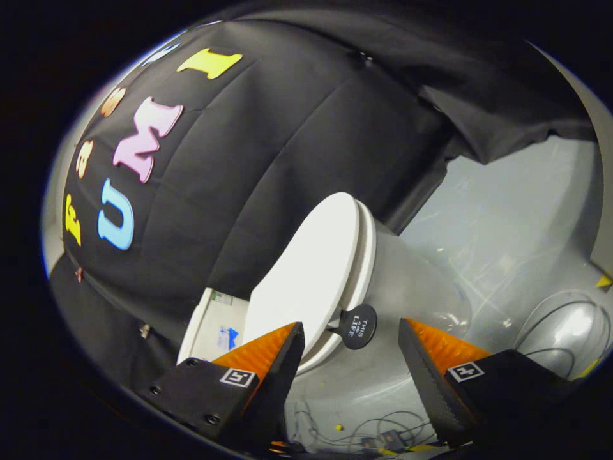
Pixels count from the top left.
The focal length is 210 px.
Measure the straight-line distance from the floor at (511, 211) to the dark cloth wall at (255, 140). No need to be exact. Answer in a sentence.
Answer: Going straight from the floor at (511, 211) to the dark cloth wall at (255, 140) covers 814 mm.
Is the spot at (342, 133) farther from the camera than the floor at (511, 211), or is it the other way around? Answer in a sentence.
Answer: Of the spot at (342, 133) and the floor at (511, 211), the more distant from the viewpoint is the spot at (342, 133).
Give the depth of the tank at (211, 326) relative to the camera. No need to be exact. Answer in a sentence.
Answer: By my estimate, the tank at (211, 326) is 388 mm from the camera.
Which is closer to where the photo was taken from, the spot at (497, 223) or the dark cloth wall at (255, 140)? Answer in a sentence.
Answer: From the camera's viewpoint, the closer of the spot at (497, 223) and the dark cloth wall at (255, 140) is the spot at (497, 223).
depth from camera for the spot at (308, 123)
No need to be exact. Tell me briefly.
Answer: The spot at (308, 123) is at a depth of 625 mm.
